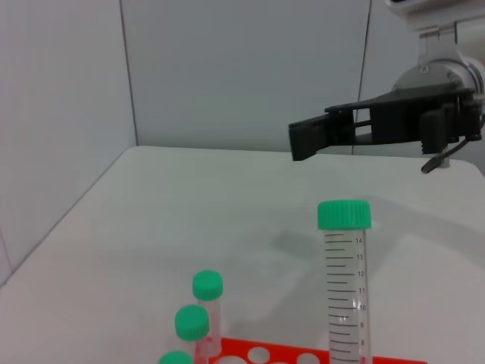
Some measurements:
- the cap at <208, 288> - width: 0.020 m.
- depth at the cap at <208, 288>: 0.311 m.
